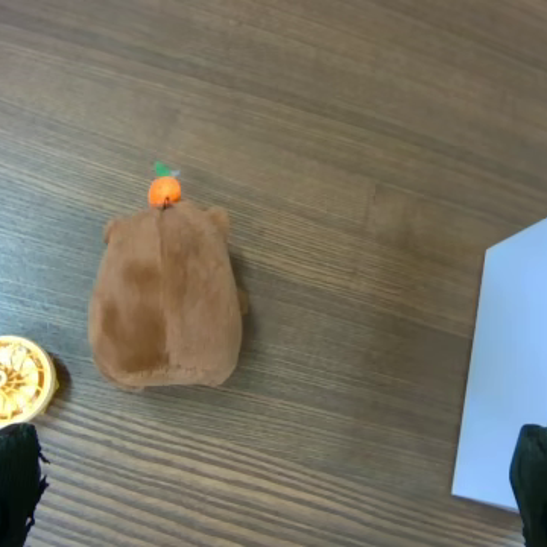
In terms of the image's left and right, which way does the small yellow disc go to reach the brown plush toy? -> right
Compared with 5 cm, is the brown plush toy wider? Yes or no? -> yes
